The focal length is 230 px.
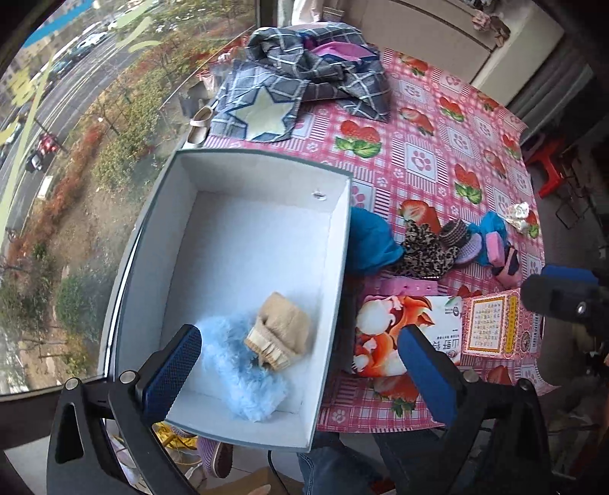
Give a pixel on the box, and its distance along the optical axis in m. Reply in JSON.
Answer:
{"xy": [341, 244], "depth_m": 0.224}

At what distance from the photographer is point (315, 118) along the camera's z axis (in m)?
0.37

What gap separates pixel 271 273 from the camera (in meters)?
0.29

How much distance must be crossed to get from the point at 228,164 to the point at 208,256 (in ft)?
0.40

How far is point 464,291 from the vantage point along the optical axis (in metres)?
0.31

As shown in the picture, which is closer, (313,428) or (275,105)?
(313,428)

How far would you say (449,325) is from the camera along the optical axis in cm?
23.3

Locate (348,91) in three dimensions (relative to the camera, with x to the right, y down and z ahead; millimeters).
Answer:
(95, -317, 352)

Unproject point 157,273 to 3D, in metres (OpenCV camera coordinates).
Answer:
(-0.167, 0.017, 0.241)

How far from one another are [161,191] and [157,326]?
0.17 m

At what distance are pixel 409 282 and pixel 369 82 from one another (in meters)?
0.36

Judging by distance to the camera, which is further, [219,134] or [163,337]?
[219,134]

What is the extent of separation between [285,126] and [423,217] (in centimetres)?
27.4

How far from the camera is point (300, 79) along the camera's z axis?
0.32m

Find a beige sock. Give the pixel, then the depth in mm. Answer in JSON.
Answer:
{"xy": [284, 329], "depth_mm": 240}

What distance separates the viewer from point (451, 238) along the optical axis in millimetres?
291

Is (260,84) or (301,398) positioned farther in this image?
(260,84)

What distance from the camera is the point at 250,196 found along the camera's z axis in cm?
31.5

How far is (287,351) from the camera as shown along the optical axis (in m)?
0.24
